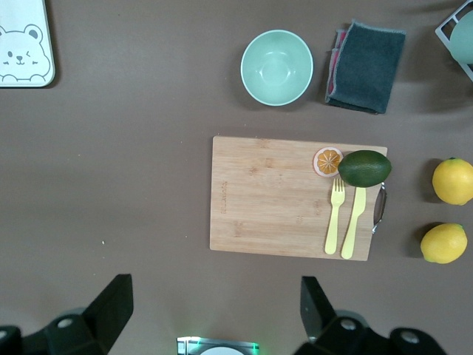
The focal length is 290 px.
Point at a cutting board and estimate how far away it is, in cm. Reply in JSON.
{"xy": [271, 207], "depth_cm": 57.3}
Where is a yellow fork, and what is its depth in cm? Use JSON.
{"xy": [337, 199], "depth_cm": 55.2}
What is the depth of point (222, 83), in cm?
53.6
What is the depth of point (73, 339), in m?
0.10
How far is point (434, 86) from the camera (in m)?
0.51
